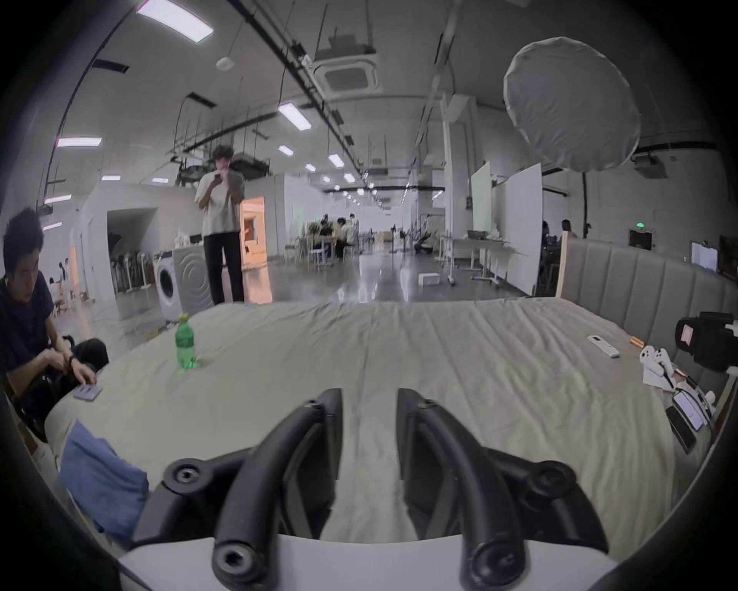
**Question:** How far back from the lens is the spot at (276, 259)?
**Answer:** ~6.76 m

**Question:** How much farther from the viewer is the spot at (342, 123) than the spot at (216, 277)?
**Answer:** ~3.85 m

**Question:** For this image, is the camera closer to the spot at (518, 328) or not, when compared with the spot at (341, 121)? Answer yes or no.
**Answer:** yes

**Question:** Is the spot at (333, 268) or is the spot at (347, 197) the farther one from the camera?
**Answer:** the spot at (347, 197)

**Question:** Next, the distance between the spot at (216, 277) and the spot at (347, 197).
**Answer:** ~6.10 m

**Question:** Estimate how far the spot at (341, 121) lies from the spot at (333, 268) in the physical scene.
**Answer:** ~5.09 m

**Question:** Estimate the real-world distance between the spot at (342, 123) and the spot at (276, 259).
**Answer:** ~5.11 m

